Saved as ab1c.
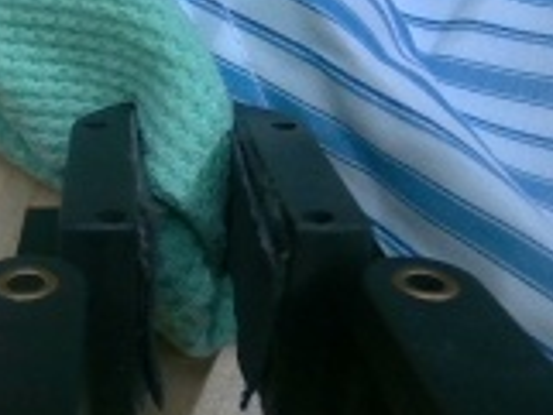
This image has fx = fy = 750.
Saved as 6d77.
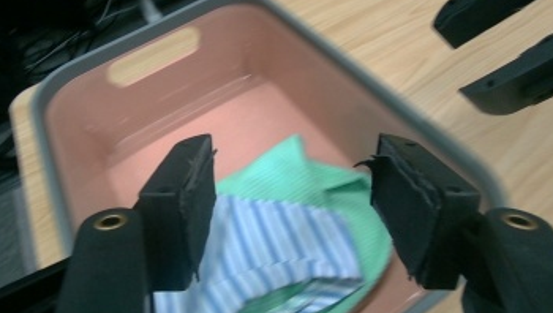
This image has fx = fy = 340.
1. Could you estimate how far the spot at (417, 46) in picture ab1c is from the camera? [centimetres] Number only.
12.5
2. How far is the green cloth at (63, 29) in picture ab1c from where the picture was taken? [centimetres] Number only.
9.5
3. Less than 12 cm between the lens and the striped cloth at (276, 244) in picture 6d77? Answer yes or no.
no
